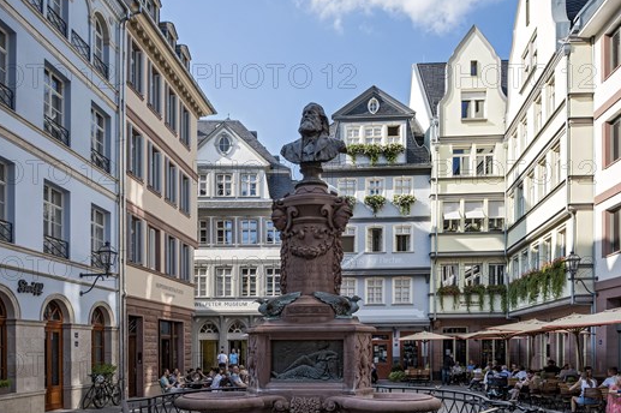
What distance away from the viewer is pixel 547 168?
34567 millimetres

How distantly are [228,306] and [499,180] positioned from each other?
17.5 meters

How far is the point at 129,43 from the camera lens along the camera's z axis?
3013cm

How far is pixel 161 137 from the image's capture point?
34.3 metres

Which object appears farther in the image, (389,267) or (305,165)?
(389,267)

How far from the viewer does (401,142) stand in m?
48.6

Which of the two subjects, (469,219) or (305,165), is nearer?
(305,165)

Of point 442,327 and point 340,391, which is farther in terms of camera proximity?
point 442,327

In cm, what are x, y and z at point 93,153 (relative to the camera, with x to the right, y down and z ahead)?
(-681, -167, 2699)

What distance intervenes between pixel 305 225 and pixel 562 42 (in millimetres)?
20555

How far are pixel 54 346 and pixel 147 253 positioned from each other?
28.9 feet

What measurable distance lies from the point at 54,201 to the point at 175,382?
6.70m

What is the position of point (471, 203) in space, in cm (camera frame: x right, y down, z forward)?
(875, -16, 4685)

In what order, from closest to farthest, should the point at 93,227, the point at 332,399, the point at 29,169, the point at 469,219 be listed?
1. the point at 332,399
2. the point at 29,169
3. the point at 93,227
4. the point at 469,219

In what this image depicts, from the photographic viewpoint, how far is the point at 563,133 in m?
30.6

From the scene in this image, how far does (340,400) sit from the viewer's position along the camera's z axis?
11684 mm

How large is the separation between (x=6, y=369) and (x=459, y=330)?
101ft

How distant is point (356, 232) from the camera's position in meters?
48.4

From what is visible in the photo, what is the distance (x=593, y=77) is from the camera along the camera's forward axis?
29.8 m

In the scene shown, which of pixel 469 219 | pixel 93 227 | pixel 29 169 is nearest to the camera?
pixel 29 169

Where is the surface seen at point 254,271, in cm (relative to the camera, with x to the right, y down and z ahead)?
(-339, 393, 5172)

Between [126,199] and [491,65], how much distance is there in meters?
25.6

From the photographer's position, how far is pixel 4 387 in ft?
64.9
